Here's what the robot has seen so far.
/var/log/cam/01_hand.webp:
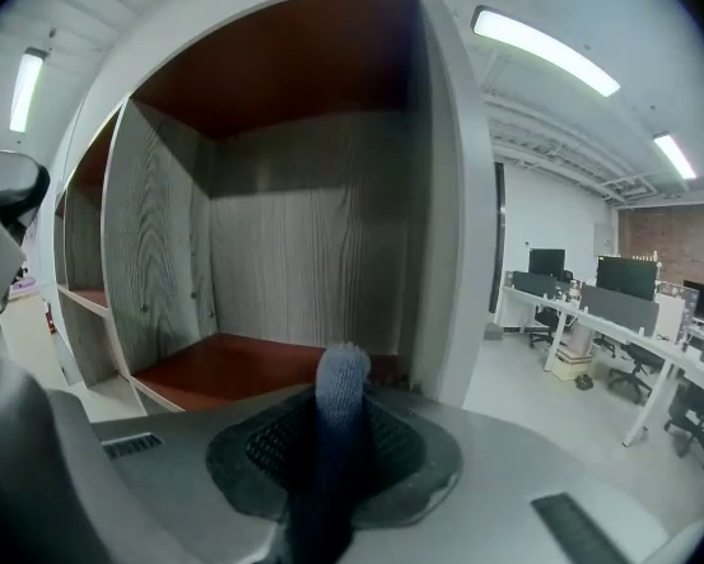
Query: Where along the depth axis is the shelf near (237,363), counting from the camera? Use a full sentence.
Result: The z-distance from the camera to the shelf near (237,363) is 164 millimetres.
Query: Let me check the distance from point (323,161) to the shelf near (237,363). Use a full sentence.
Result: The Euclidean distance from point (323,161) to the shelf near (237,363) measures 228 millimetres.
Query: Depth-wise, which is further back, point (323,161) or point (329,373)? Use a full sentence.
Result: Ranking point (323,161) and point (329,373) by depth, the farther comes out as point (323,161).
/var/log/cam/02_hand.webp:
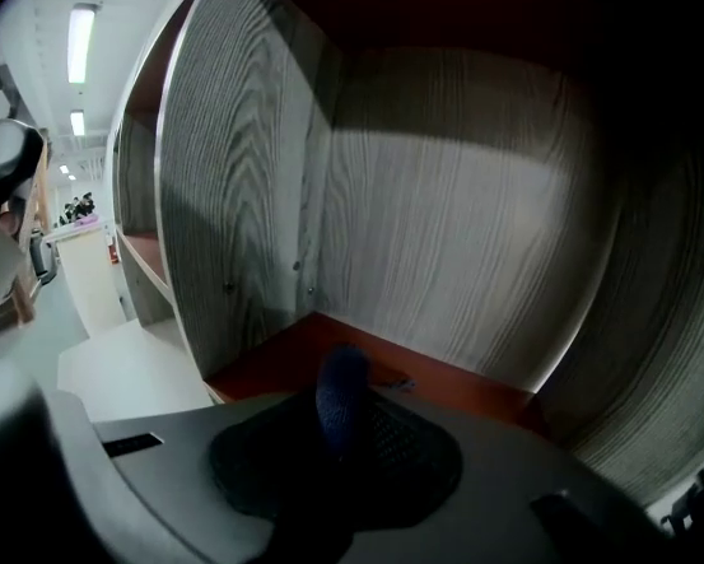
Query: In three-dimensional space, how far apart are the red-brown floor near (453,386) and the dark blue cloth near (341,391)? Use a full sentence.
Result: In the real scene, the red-brown floor near (453,386) and the dark blue cloth near (341,391) are separated by 114 millimetres, point to point.
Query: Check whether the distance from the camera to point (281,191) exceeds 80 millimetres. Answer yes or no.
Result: yes
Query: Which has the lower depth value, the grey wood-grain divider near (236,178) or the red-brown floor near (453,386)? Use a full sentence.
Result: Comparing the grey wood-grain divider near (236,178) and the red-brown floor near (453,386), the smaller distance from the camera belongs to the grey wood-grain divider.
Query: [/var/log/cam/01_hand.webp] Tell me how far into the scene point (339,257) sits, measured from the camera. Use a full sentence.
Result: The camera is separated from point (339,257) by 200 millimetres.
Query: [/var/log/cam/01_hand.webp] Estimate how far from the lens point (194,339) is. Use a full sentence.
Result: Along the camera's viewing axis, point (194,339) is 187 millimetres out.
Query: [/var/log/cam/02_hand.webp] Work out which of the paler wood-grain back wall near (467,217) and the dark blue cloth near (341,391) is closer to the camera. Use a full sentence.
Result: Between the paler wood-grain back wall near (467,217) and the dark blue cloth near (341,391), the one that comes first in depth is the dark blue cloth.
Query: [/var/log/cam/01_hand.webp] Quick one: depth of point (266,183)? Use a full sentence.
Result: The estimated depth of point (266,183) from the camera is 195 millimetres.
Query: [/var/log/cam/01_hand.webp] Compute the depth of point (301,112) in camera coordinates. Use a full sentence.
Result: Relative to the camera, point (301,112) sits at a depth of 167 millimetres.
